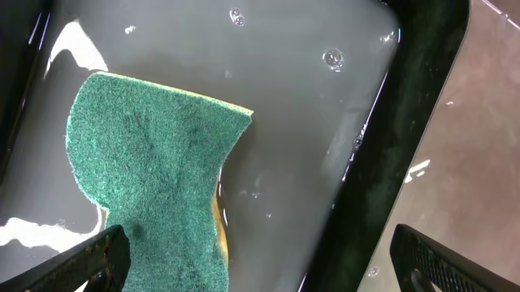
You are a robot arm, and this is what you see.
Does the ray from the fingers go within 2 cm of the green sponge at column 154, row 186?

no

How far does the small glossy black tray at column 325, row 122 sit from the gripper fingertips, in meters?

I estimate 0.092 m.

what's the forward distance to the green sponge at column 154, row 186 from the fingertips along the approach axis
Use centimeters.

About 1.7 cm.

